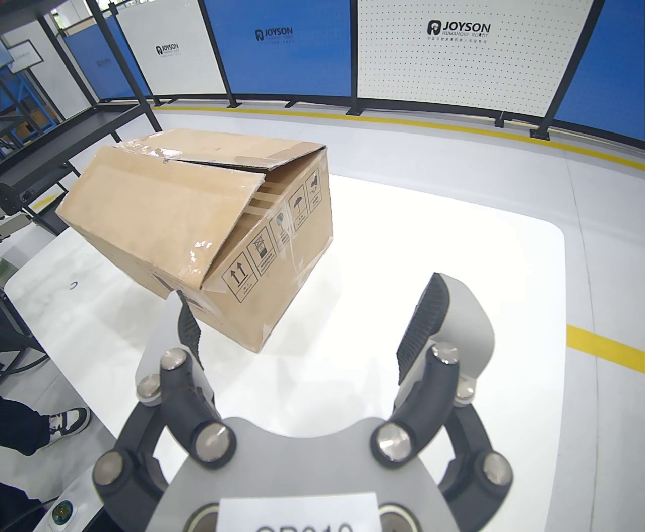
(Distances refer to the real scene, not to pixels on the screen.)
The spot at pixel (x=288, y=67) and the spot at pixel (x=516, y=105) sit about 2013 mm from each other.
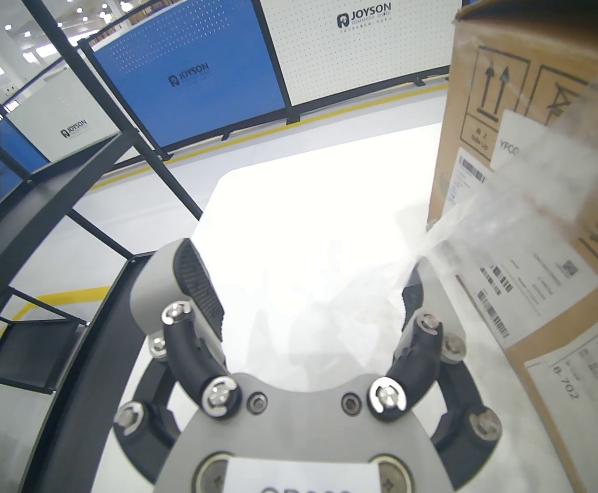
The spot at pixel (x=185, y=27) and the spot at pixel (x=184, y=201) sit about 2014 mm from each other.
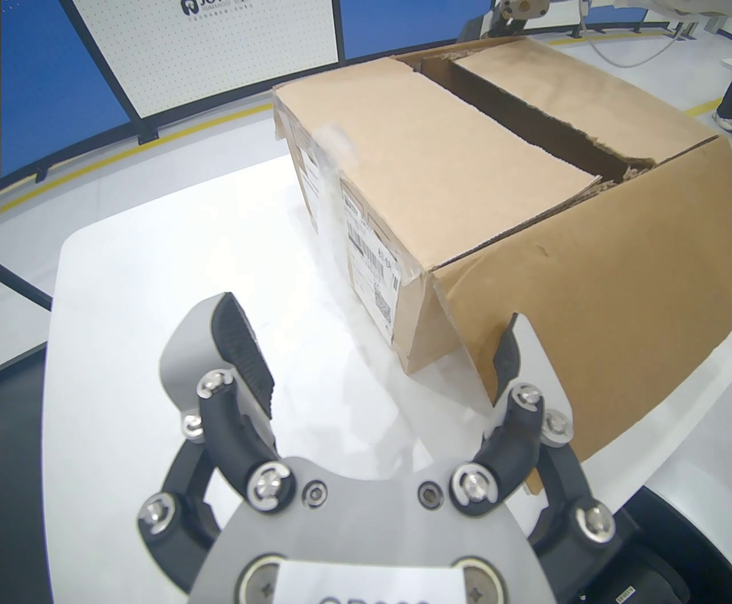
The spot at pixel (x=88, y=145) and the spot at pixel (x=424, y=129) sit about 2598 mm from each other.
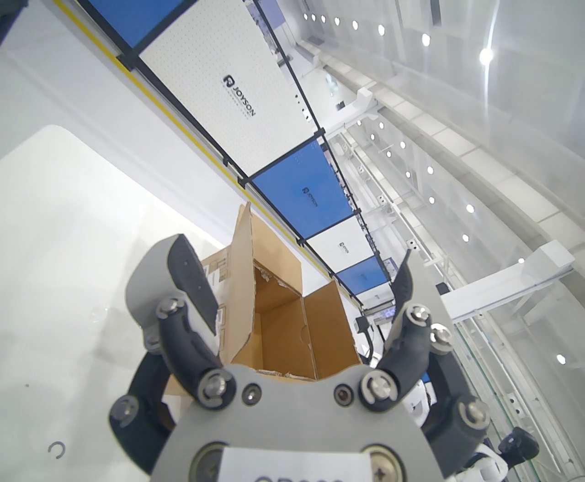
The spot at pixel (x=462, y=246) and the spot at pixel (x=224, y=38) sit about 6960 mm from each other.
